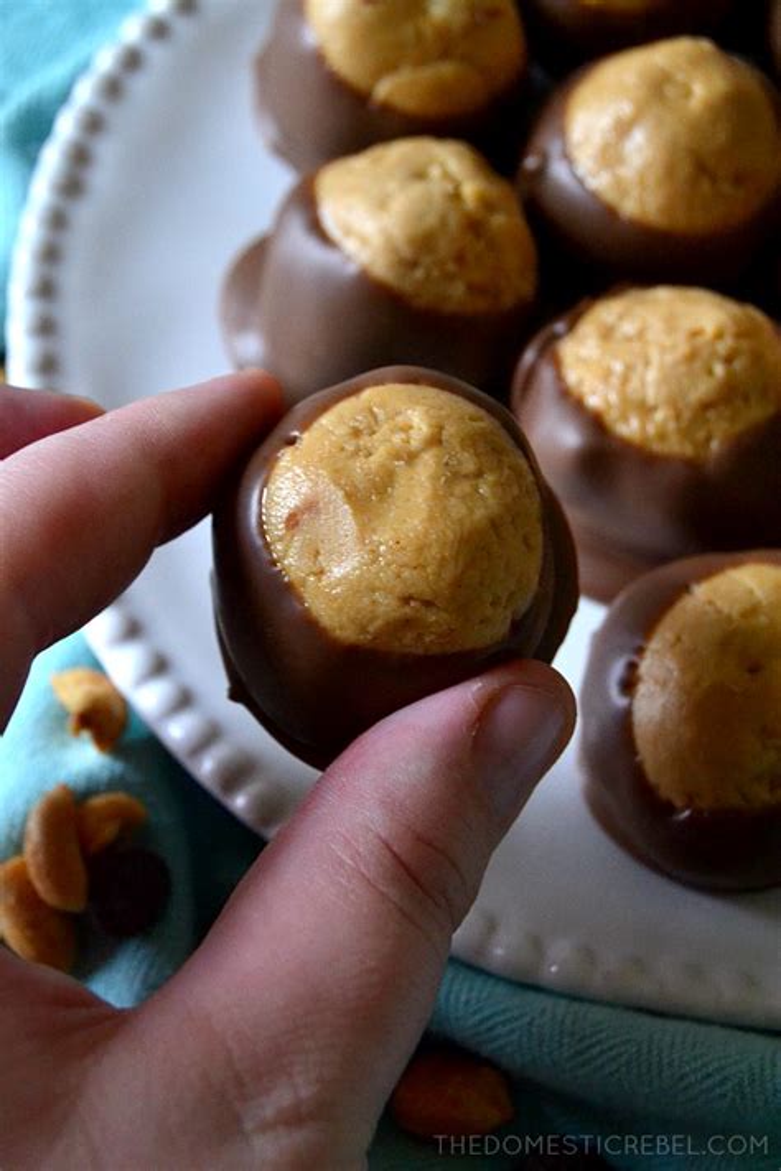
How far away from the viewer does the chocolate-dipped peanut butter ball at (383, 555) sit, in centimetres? 17.6
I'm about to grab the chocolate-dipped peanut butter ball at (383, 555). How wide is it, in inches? 1.4
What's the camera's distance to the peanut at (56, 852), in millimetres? 228
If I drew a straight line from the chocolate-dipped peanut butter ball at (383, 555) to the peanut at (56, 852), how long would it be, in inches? 2.8
